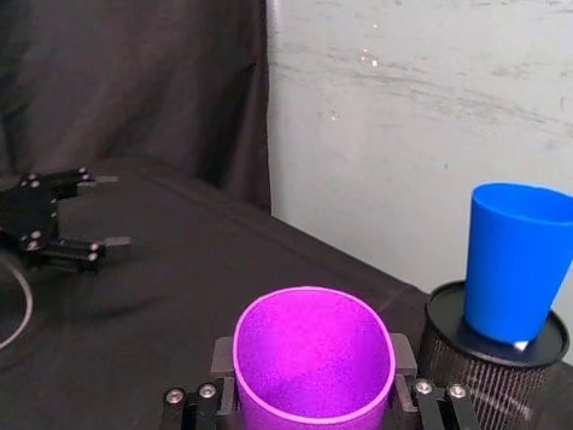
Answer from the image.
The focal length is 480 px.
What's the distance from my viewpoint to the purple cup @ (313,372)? About 177mm.
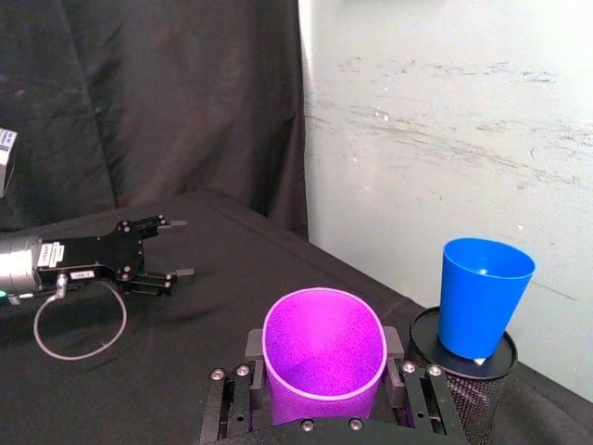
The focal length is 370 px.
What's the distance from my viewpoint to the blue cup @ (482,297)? About 253mm.
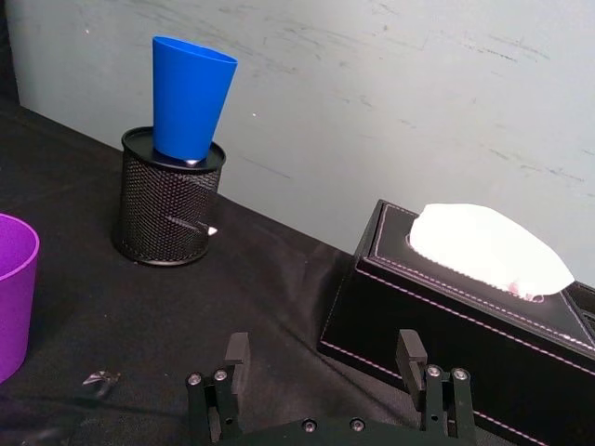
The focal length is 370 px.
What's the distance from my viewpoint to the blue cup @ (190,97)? About 262mm.
